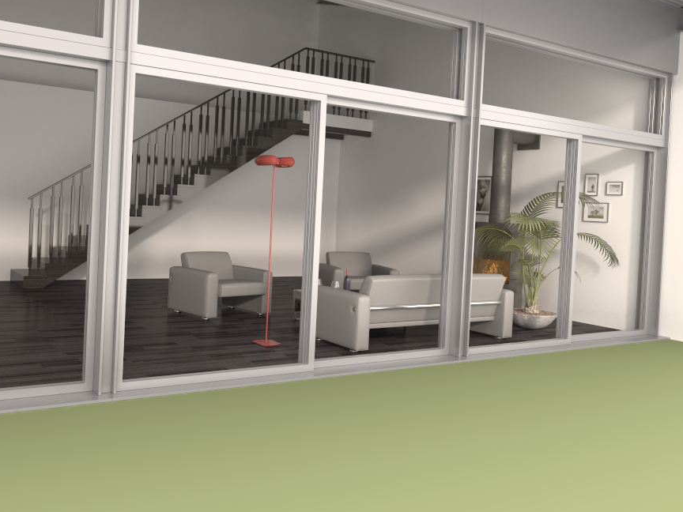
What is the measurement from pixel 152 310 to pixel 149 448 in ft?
15.6

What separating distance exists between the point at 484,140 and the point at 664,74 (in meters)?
2.97

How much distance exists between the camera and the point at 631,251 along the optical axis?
342 inches

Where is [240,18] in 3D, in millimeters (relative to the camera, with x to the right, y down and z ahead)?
(-1957, -4613, 13348)

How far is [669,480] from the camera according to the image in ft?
12.3

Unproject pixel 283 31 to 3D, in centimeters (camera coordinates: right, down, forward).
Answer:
(-117, -454, 1391)

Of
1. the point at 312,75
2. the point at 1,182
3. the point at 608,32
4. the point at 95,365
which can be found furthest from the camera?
the point at 1,182

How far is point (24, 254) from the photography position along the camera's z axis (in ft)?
34.6

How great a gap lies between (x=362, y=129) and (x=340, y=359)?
300 inches

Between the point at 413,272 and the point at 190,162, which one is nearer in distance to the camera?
the point at 190,162

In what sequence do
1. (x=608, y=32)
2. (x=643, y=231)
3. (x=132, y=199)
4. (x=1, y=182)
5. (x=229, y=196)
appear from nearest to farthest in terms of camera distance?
1. (x=608, y=32)
2. (x=643, y=231)
3. (x=1, y=182)
4. (x=132, y=199)
5. (x=229, y=196)

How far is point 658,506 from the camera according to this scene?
3.39 meters

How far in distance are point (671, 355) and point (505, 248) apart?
2.08 meters

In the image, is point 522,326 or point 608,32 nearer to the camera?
point 608,32

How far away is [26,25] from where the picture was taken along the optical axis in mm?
4179

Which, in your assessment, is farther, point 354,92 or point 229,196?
point 229,196

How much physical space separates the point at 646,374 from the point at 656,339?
80.2 inches

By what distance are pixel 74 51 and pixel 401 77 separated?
27.9 ft

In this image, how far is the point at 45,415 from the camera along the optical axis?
13.8 feet

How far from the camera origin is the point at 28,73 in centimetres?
1126

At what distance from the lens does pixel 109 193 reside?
14.8 feet

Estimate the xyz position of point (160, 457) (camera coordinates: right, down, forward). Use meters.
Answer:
(-0.93, 1.03, 3.62)

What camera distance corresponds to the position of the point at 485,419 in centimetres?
464
